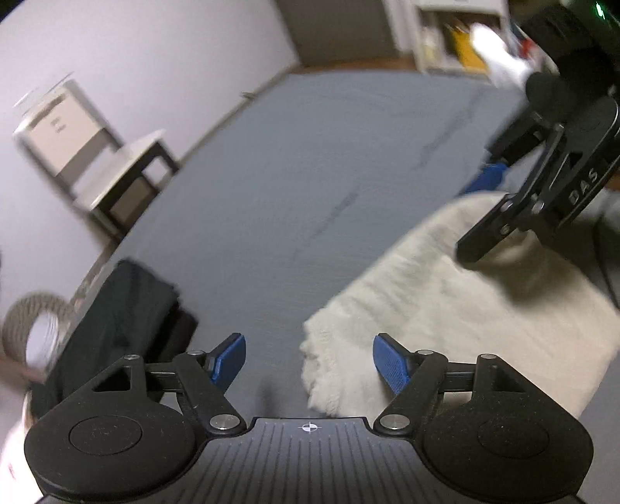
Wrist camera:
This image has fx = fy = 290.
In camera coordinates, the cream garment at <445, 310> has a depth of 179 mm.
In this image, the depth of the grey bed sheet at <310, 174> is roughly 416 mm.
The spot at <141, 126> appears at a camera distance of 1297 mm.
